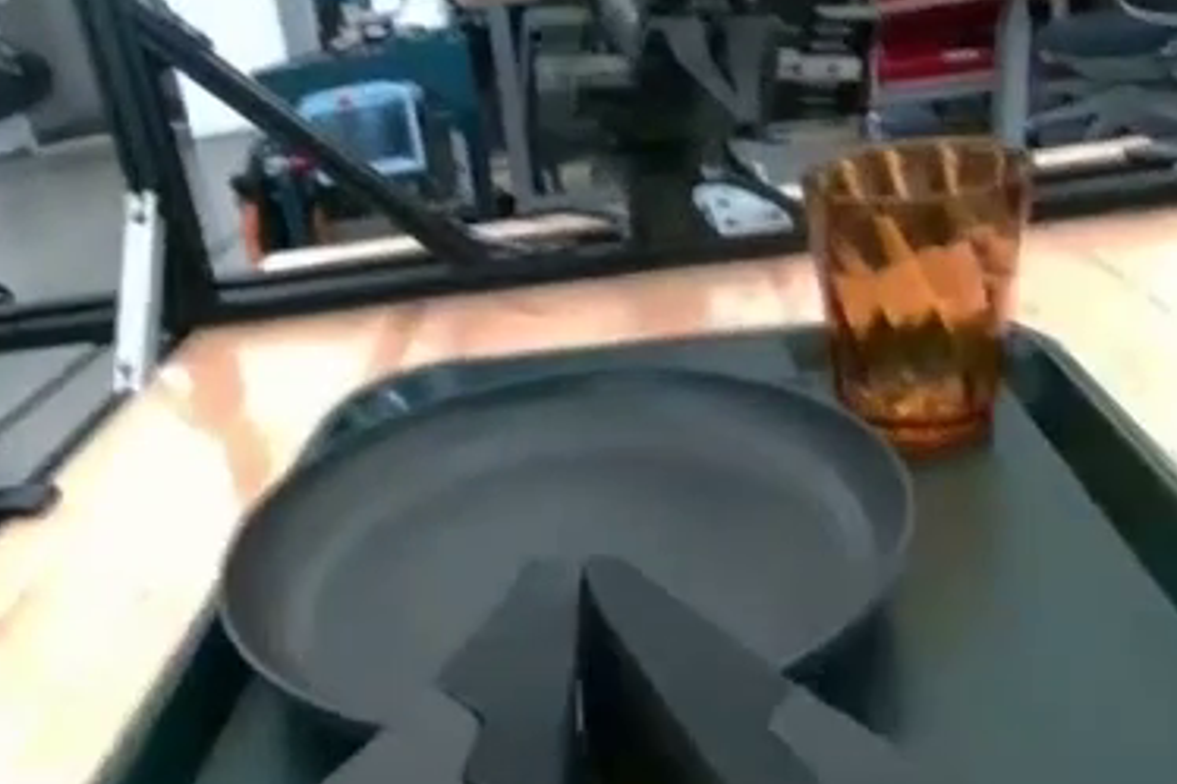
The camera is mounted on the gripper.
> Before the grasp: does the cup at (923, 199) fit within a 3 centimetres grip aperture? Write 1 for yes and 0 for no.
0
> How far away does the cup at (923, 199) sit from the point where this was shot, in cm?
38.4
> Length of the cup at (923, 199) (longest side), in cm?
13.8
